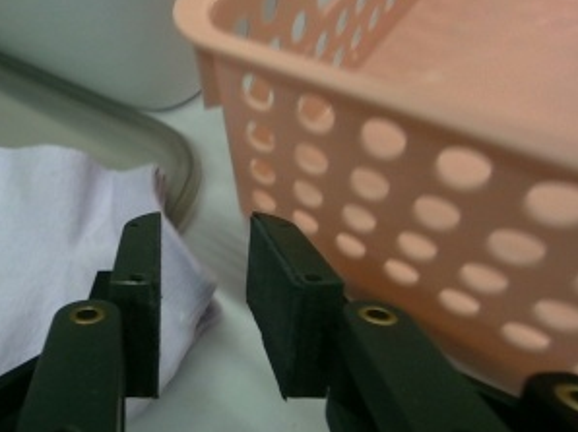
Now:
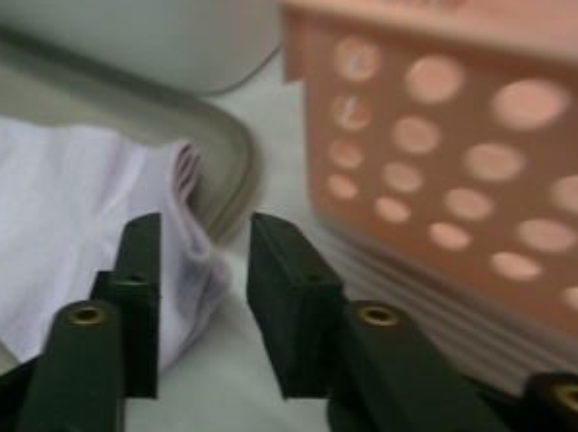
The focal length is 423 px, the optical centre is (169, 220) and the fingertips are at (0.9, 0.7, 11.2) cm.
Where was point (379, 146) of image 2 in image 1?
[285, 166]
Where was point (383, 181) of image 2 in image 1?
[294, 196]
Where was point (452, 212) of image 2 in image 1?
[349, 224]
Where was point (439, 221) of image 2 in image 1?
[341, 232]
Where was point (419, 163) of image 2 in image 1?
[318, 182]
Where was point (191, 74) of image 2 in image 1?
[139, 92]
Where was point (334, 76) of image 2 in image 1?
[244, 105]
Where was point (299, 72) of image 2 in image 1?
[217, 100]
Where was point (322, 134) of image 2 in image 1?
[243, 153]
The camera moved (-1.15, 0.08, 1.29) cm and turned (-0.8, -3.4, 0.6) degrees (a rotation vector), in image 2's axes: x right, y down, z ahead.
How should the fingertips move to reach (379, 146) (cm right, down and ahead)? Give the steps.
Same point in image 1: (285, 166)
Lens distortion: small
Without the rotation = (285, 166) rotated by (0.8, 3.4, -0.6) degrees = (312, 158)
Shift in x = 312 - 379 = -67 px
Pixels from centre = 312 - 169 = 143 px
Depth = (focal length * move right - pixels from centre * move ahead) / shift = (423 * (-1.15) - 143 * 1.29) / (-67) = (-486.45 - 184.47) / (-67) = -670.92 / (-67) = 10.0 cm
Right of the camera = (x - centre x) * depth / focal length = (379 - 169) * 10.0 / 423 = 5.0 cm
Down from the camera = (y - centre y) * depth / focal length = (146 - 220) * 10.0 / 423 = -1.7 cm
Offset = (right, down, depth) - fingertips = (5.0, -1.7, 10.0) - (0.9, 0.7, 11.2) = (4.1, -2.4, -1.2) cm
Is that point where the fingertips would close? no
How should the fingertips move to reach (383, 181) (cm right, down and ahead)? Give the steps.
Same point in image 1: (294, 196)
Lens distortion: small
Without the rotation = (294, 196) rotated by (0.8, 3.4, -0.6) degrees = (322, 188)
Shift in x = 322 - 383 = -61 px
Pixels from centre = 322 - 169 = 153 px
Depth = (focal length * move right - pixels from centre * move ahead) / shift = (423 * (-1.15) - 153 * 1.29) / (-61) = (-486.45 - 197.37) / (-61) = -683.82 / (-61) = 11.2 cm
Right of the camera = (x - centre x) * depth / focal length = (383 - 169) * 11.2 / 423 = 5.7 cm
Down from the camera = (y - centre y) * depth / focal length = (181 - 220) * 11.2 / 423 = -1.0 cm
Offset = (right, down, depth) - fingertips = (5.7, -1.0, 11.2) - (0.9, 0.7, 11.2) = (4.8, -1.7, 0.0) cm
Is that point where the fingertips would close? maybe
